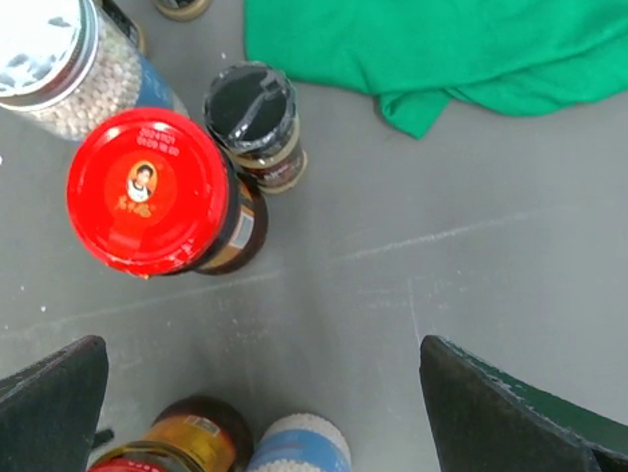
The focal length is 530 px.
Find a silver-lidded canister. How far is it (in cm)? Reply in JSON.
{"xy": [27, 35], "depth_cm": 19.4}
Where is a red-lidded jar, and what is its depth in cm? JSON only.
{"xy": [161, 204], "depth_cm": 20.3}
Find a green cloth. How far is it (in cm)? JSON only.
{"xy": [506, 30], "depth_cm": 30.1}
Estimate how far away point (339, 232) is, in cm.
32.8
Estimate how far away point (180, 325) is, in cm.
34.1
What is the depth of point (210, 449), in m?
0.276
